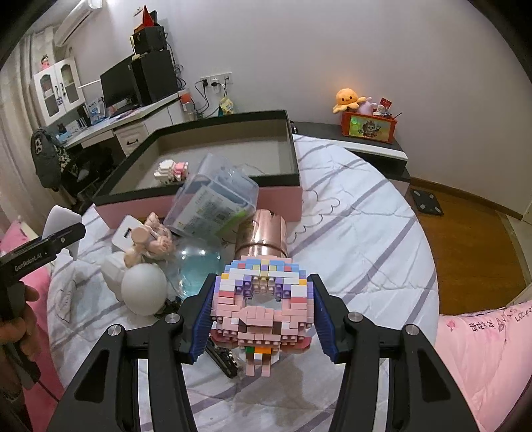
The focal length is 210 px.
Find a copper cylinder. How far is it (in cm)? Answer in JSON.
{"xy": [262, 236], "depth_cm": 16.6}
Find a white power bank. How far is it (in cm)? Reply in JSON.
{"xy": [124, 235], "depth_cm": 18.0}
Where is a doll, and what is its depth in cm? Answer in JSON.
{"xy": [153, 236], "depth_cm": 16.5}
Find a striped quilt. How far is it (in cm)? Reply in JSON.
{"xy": [359, 233], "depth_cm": 20.1}
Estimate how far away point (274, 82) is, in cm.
109.5
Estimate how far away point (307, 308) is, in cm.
9.3
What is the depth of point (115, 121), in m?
0.959
